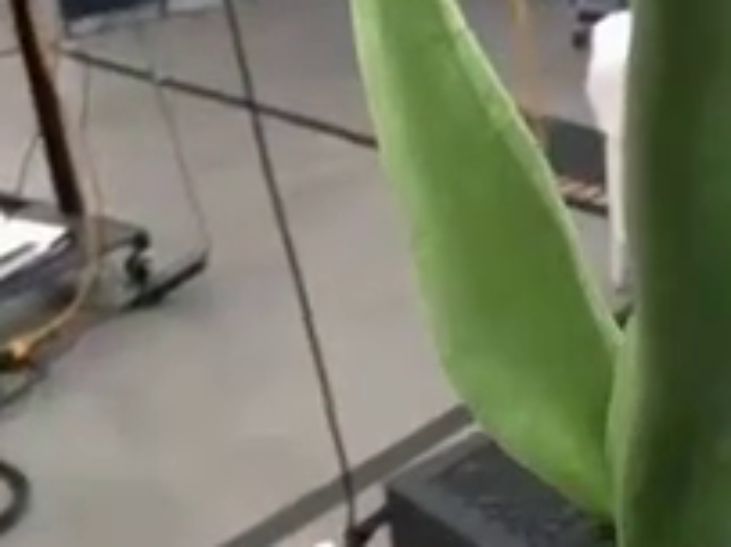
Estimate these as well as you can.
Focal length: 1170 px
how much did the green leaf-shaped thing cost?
Can't tell its price from the photo.
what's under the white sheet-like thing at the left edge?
It's on top of a dark, flat platform or base.
Of pixel (192, 188) and pixel (34, 70), which has the smaller depth?
Pixel (34, 70)
Which lies at a shorter distance from the camera: the leaves at pixel (729, 282) or pixel (131, 160)?
The leaves at pixel (729, 282)
Compute the depth of pixel (30, 289) in camera coordinates.
2.77 m
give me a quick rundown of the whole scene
A large green leaf-shaped object fills much of the right side, next to a darker green upright shape at the edge. Behind it is a grey floor with dark lines or cables across it, and part of a stand or cart with a dark post on the left. The picture is fairly blurry.
